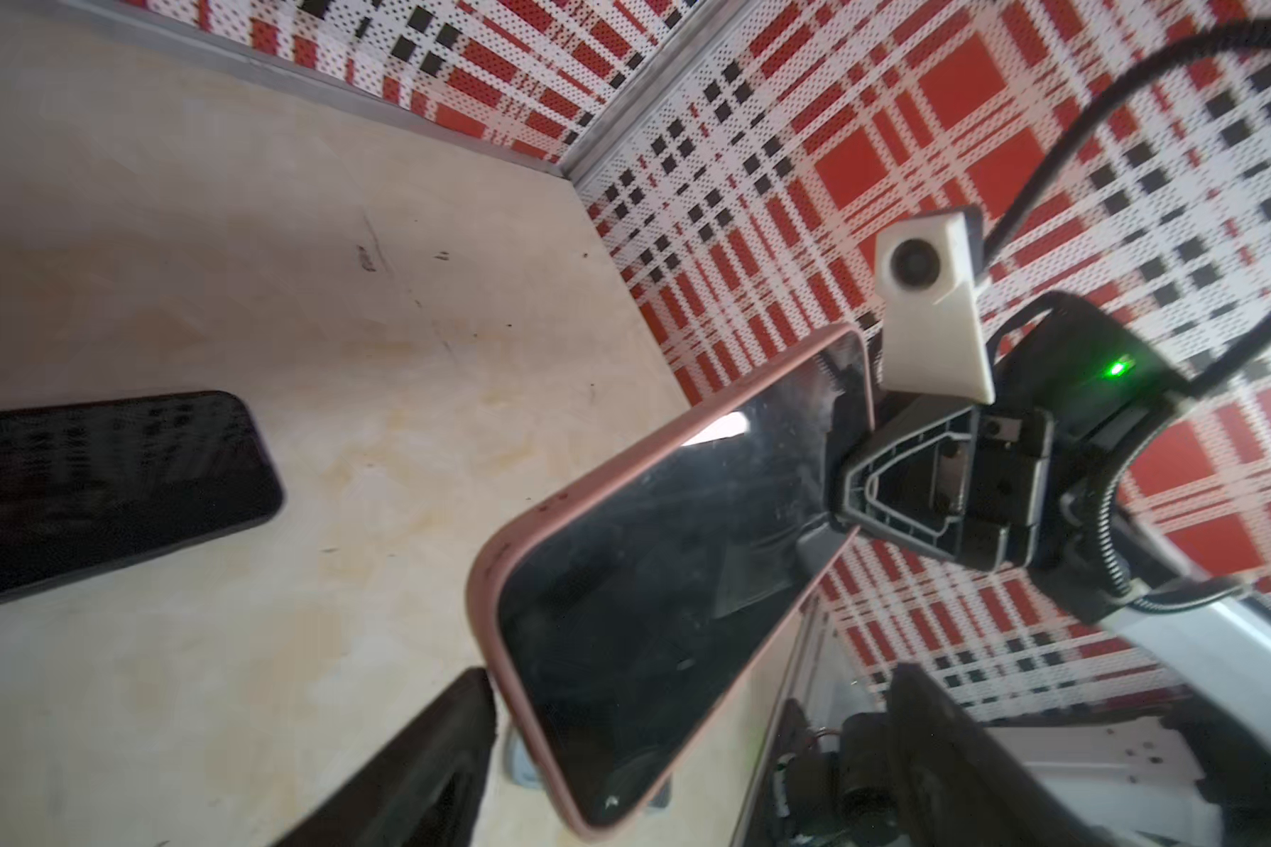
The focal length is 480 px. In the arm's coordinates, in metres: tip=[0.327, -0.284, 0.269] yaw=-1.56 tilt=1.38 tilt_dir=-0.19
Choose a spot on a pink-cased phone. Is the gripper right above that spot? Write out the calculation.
Pink-cased phone: at (565, 507)
Spot straight below the gripper: (616, 726)
Gap right in the picture ≈ -0.036 m
Gap up in the picture ≈ 0.022 m
Picture right, in the arm's axes = (cos(yaw), sin(yaw)) = (cos(-1.56), sin(-1.56)) = (0.011, -1.000)
Picture up, in the arm's axes = (-sin(yaw), cos(yaw)) = (1.000, 0.011)
Move = gap right * picture right + gap up * picture up = -0.036 * (0.011, -1.000) + 0.022 * (1.000, 0.011) = (0.022, 0.036) m
Target = tip + move = (0.327, -0.284) + (0.022, 0.036) = (0.349, -0.248) m
Length of the move = sqrt(0.022^2 + 0.036^2) = 0.042 m
Lined up (within 0.02 m)? 0.042 >= 0.02, so no
